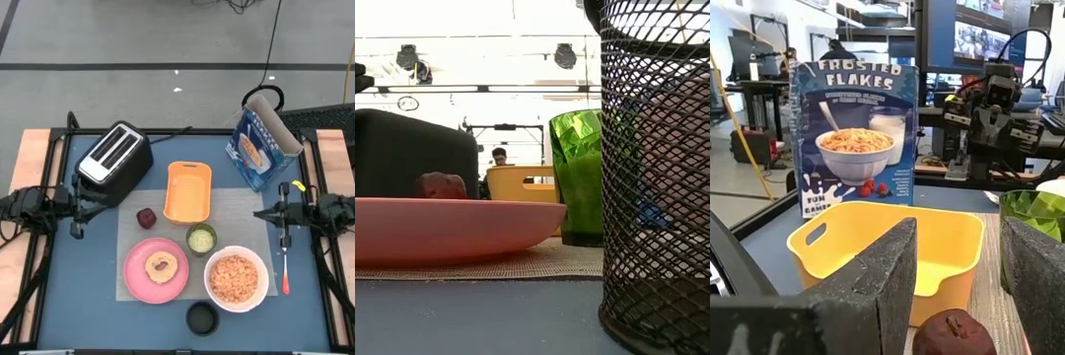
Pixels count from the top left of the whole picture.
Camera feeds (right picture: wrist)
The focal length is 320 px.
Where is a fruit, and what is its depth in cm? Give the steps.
Pixel: (953, 333)
Endpoints: (916, 331), (987, 331)
Apparent size = 987 - 916 = 71 px
Real size ≈ 5.1 cm
Depth = focal length × real size / apparent size = 320 × 5.1 / 71 = 23.0 cm
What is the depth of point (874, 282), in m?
0.064
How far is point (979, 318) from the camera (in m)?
0.341
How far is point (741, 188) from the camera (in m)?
2.939
